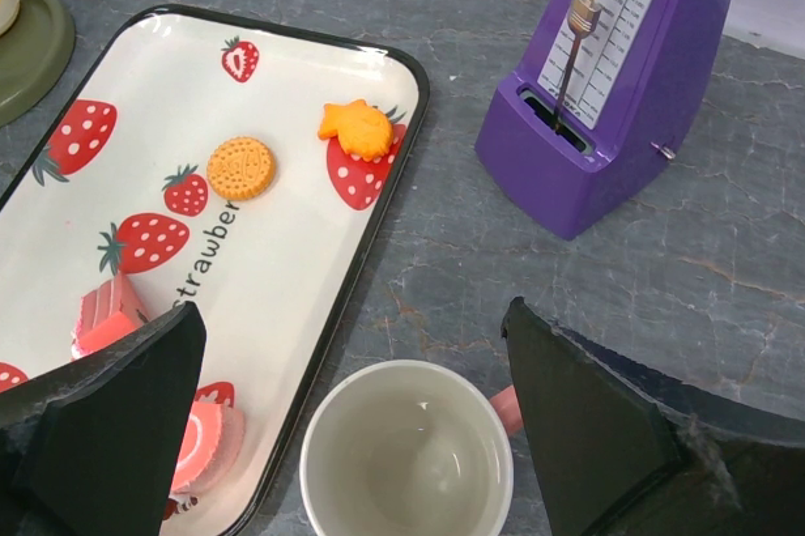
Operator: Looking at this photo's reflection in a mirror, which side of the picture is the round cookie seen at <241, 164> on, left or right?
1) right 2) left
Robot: 1) right
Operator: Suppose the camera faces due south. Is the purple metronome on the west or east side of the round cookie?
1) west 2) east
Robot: 1) west
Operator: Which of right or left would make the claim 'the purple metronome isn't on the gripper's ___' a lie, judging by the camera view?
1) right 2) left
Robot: 1) right
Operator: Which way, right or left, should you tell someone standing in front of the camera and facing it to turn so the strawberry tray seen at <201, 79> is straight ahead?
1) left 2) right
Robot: 2) right
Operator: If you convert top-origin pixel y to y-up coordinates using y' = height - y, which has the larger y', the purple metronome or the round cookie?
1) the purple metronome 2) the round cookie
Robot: 1) the purple metronome
